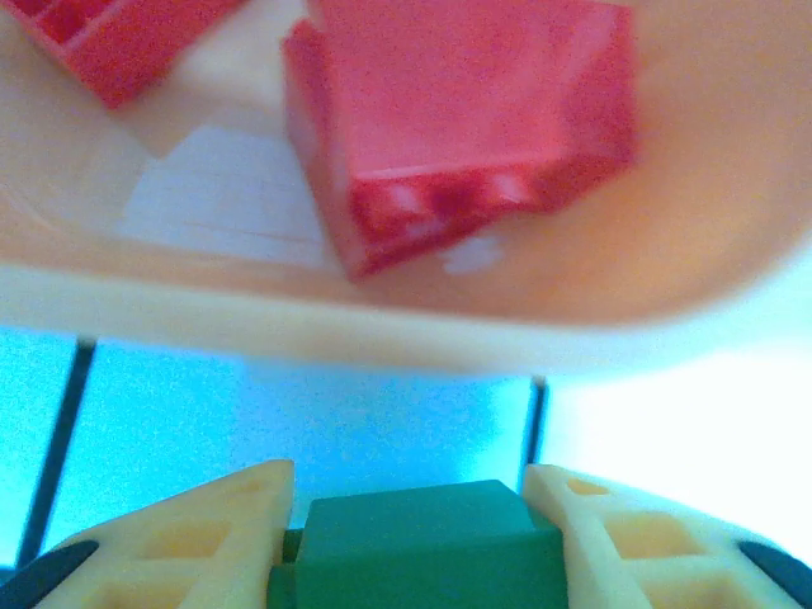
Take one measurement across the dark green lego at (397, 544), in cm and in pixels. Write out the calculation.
True size ≈ 3.7 cm
Opposite edges: (301, 544), (562, 544)
Size in the image = 562 − 301 = 261 px
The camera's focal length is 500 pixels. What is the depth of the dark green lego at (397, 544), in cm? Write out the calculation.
Distance = focal length × true size ÷ size in the image = 500 × 3.7 ÷ 261 = 7.1 cm
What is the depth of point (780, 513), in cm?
12.6
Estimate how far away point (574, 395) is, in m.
0.120
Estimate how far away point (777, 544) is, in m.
0.125
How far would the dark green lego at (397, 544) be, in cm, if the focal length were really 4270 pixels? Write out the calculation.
Distance = focal length × true size ÷ size in the image = 4270 × 3.7 ÷ 261 = 60.5 cm
